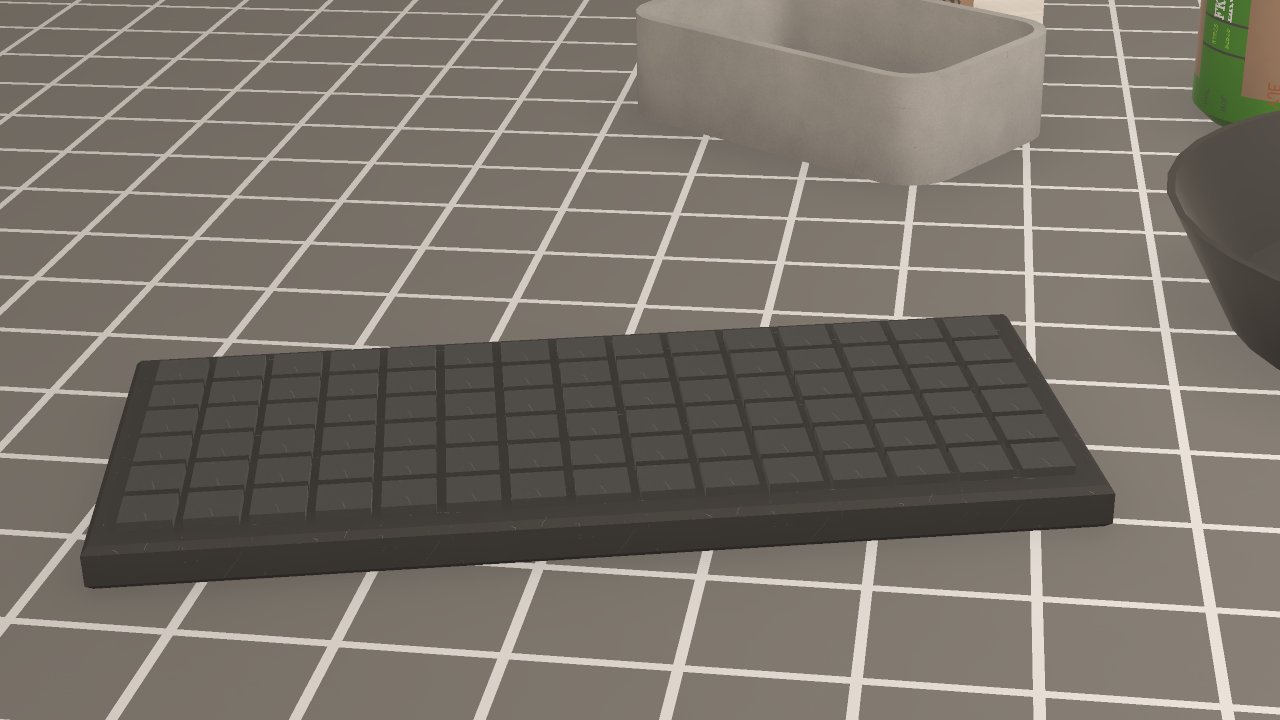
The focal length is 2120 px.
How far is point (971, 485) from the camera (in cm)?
62.6
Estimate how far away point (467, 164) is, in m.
0.930
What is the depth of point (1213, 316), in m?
0.768
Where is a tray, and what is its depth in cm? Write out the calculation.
Position in the image: (844, 95)
Endpoints: (638, 93), (1042, 93)
Size in the image = 1042 - 638 = 404 px
True size ≈ 18.4 cm
Distance from the camera = focal length × true size / size in the image = 2120 × 18.4 / 404 = 96.6 cm
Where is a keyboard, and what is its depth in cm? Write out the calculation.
Position in the image: (584, 451)
Endpoints: (104, 475), (1067, 416)
Size in the image = √((1067 - 104)² + (475 - 416)²) = 965 px
True size ≈ 29.9 cm
Distance from the camera = focal length × true size / size in the image = 2120 × 29.9 / 965 = 65.7 cm
